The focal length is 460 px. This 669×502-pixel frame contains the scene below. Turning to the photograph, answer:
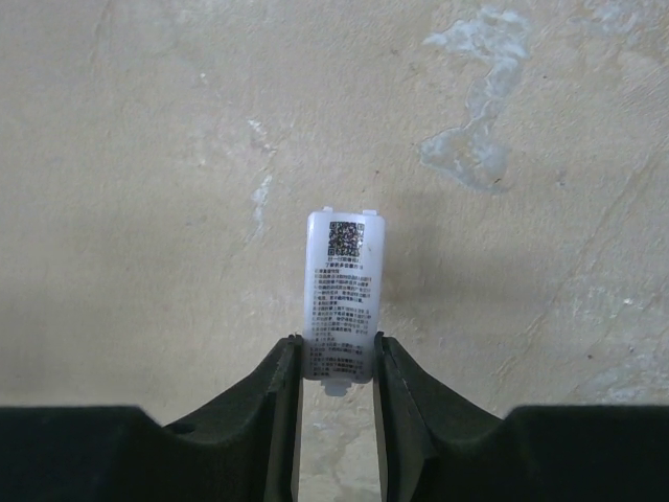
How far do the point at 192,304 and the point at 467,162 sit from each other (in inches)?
5.27

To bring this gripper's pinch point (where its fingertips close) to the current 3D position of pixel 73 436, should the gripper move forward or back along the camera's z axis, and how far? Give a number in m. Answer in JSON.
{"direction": "back", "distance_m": 0.115}

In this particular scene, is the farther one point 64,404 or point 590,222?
point 64,404

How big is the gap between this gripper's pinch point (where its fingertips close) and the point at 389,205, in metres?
0.054

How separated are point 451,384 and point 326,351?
0.066 meters

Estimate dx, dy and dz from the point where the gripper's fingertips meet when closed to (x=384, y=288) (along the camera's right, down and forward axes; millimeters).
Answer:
(18, -13, 32)

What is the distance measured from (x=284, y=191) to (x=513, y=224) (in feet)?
0.287

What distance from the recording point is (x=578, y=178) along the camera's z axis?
0.151 m

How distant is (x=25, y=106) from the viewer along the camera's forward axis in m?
0.205

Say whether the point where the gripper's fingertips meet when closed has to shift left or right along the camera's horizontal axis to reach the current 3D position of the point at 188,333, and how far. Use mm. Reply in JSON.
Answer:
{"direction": "left", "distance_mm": 70}

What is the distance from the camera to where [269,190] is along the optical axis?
0.183m

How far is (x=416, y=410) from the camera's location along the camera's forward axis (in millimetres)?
79

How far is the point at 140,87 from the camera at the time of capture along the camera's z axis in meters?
0.187

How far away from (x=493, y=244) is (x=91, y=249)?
0.180 m

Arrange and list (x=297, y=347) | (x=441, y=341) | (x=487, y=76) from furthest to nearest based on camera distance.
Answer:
(x=441, y=341) → (x=487, y=76) → (x=297, y=347)

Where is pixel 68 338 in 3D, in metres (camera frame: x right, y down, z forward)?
(-0.137, 0.045, 0.235)

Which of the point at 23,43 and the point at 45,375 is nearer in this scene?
the point at 23,43

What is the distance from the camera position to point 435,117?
15.9 centimetres

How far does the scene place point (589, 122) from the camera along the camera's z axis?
0.146 metres

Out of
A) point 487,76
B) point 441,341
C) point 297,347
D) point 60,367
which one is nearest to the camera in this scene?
point 297,347

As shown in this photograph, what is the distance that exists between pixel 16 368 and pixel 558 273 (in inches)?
10.95

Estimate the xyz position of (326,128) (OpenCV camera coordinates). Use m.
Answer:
(-0.003, -0.046, 0.170)

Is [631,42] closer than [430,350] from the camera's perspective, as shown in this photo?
Yes

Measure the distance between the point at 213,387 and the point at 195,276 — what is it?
56 millimetres

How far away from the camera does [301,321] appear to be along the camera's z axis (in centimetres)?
19.5

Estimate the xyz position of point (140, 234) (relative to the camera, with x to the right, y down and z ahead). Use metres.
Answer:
(-0.087, -0.007, 0.206)

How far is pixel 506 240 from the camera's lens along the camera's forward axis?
16.2cm
